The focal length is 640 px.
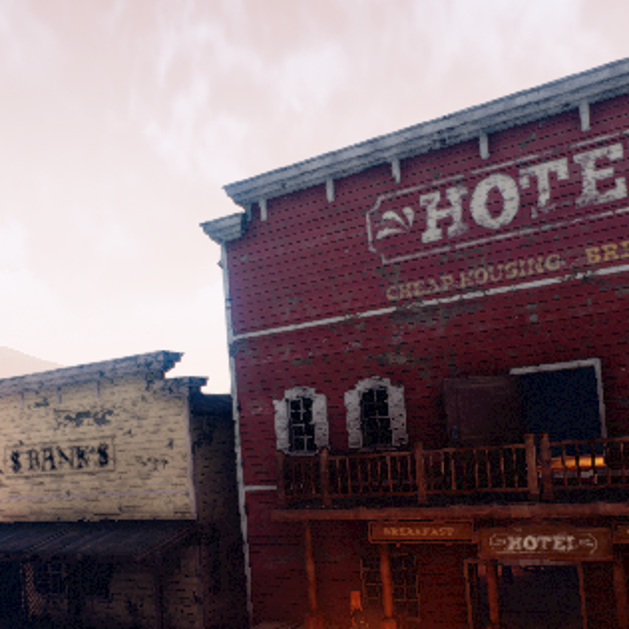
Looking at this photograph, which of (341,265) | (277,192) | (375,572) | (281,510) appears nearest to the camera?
(281,510)

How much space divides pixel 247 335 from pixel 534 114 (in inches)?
325

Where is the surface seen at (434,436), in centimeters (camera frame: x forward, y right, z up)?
(1413, 271, -279)

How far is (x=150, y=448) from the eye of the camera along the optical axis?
58.2 ft

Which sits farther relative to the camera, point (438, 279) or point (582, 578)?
point (438, 279)

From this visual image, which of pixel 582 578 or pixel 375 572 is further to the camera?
pixel 375 572

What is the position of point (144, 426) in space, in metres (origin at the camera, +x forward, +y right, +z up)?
(17.94, -4.90, -3.27)

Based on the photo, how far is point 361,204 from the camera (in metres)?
15.8

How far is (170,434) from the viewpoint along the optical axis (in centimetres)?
1746

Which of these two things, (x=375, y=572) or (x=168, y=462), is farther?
(x=168, y=462)

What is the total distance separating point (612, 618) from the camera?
1190cm

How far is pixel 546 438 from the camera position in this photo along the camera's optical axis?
398 inches

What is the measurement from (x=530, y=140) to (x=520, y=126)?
15.5 inches

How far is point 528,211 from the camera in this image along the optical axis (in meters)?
14.0

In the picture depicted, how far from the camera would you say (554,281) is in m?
13.5

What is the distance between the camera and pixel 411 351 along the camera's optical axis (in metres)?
14.7

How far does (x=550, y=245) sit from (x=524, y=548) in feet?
21.4

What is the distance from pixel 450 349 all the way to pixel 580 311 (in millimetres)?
2717

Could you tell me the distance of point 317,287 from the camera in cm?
1607

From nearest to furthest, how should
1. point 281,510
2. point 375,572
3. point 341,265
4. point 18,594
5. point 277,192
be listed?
point 281,510
point 375,572
point 341,265
point 277,192
point 18,594

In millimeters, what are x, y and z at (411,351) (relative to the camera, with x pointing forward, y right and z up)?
(14697, 2207, -907)

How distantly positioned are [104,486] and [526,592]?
13.2 metres

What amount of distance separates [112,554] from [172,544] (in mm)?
1469
